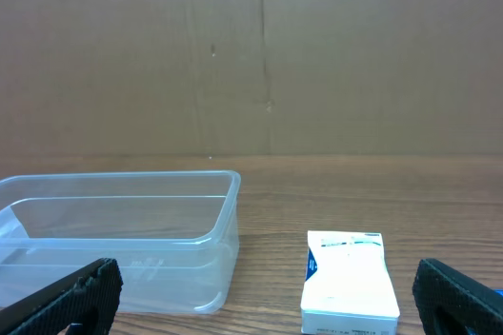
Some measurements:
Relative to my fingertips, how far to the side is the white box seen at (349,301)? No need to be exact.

Should be 7 centimeters right.

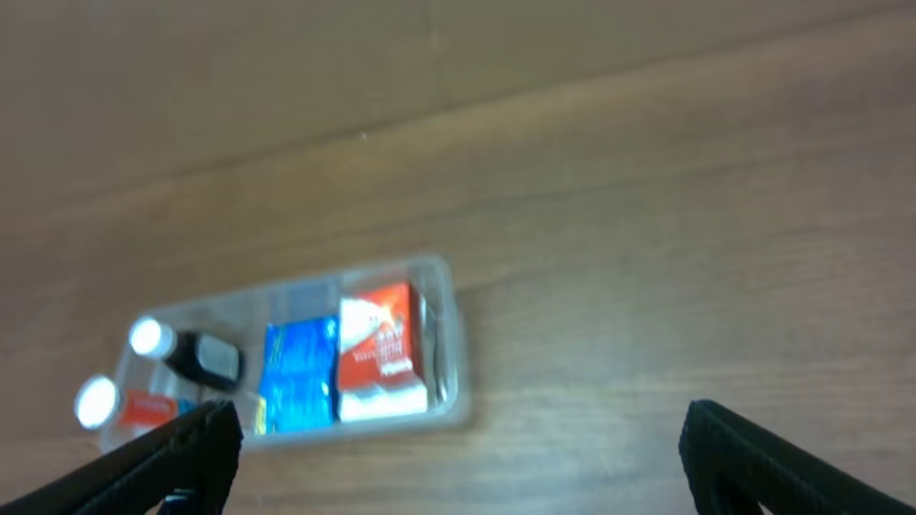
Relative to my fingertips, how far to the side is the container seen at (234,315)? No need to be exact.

Should be 22 centimeters left.

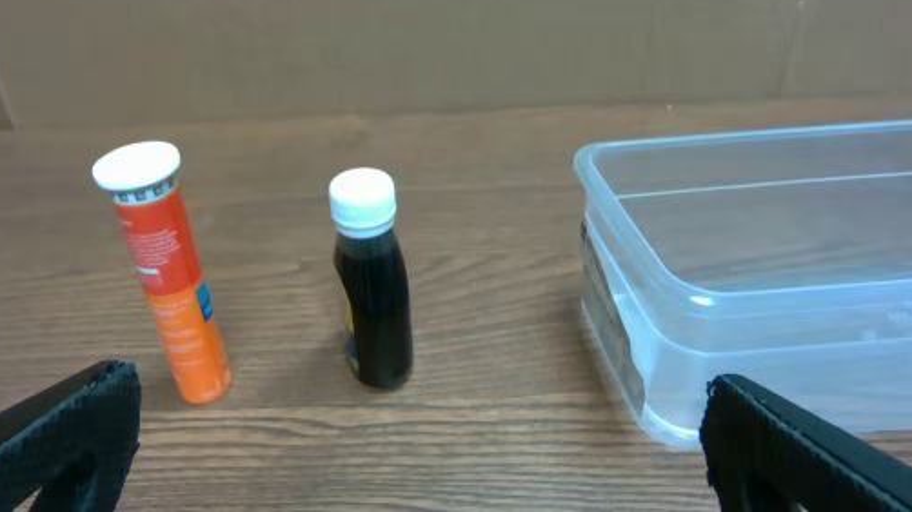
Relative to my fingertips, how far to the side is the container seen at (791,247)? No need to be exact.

Should be 23 centimeters right.

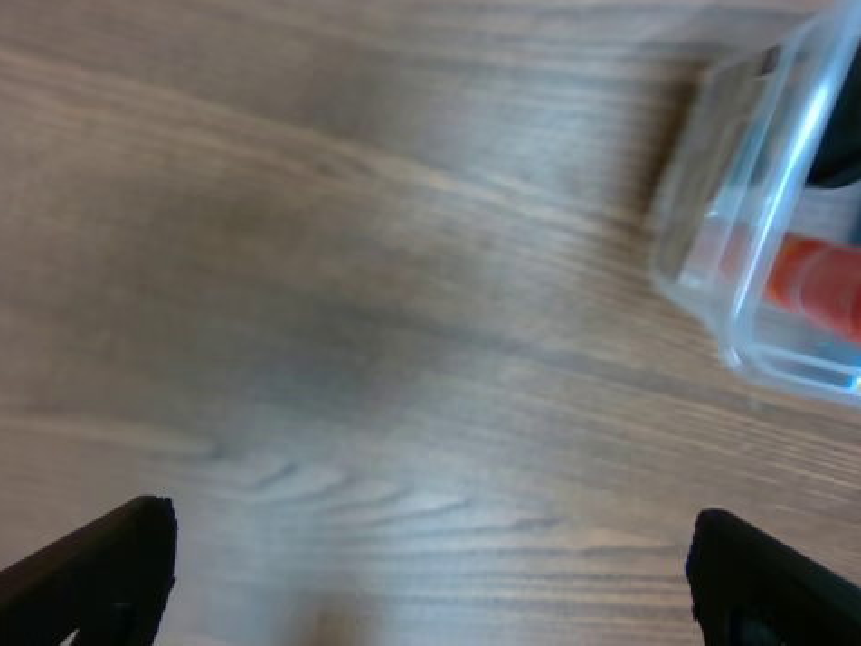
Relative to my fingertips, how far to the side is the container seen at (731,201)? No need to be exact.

Should be 10 centimeters right.

